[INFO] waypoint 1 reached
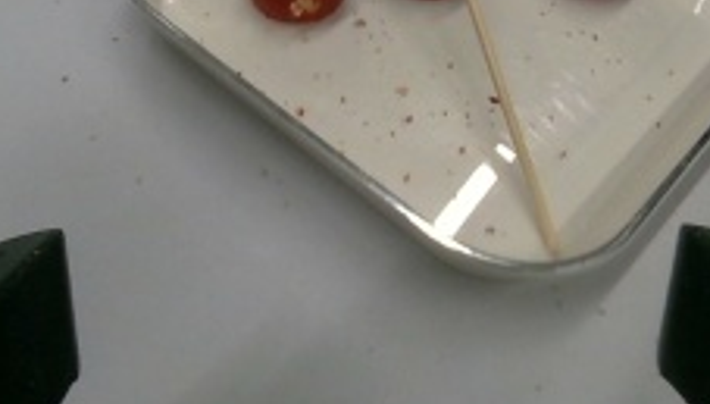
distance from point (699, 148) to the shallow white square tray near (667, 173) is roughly 0.01 meters
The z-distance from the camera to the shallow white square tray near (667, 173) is 0.16 meters.
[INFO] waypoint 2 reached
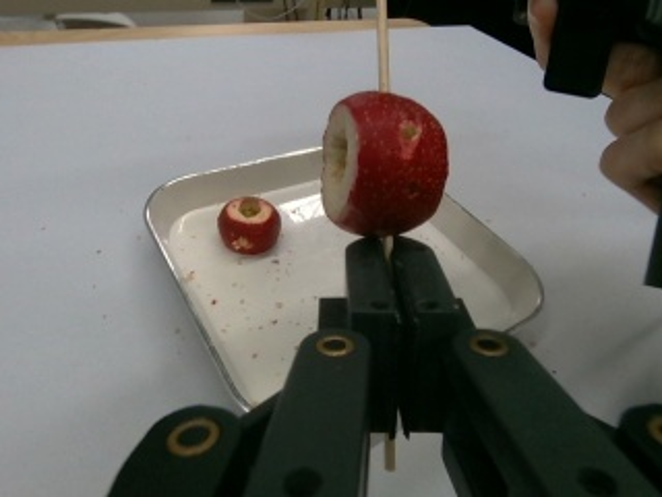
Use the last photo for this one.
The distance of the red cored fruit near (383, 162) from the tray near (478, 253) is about 0.17 meters.
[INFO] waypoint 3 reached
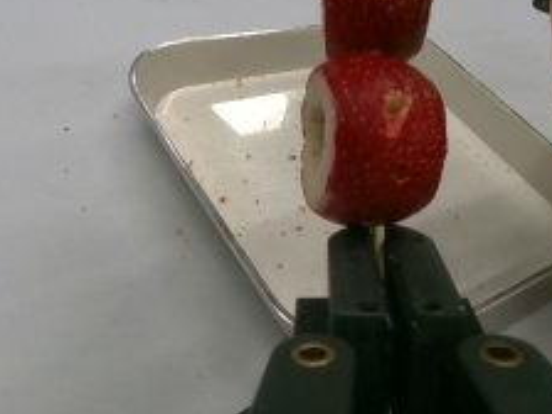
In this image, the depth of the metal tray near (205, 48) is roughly 0.22 meters.
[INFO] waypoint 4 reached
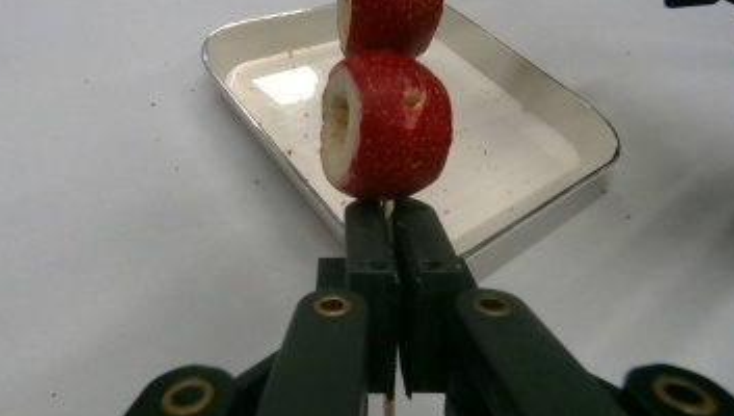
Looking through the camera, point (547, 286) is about 0.17 meters away.
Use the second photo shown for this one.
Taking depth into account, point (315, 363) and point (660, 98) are 0.13 meters apart.
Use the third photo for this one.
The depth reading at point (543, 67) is 0.31 meters.
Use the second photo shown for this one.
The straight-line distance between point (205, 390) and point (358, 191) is 0.11 meters.
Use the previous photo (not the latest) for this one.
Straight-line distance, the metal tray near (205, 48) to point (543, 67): 0.21 meters.
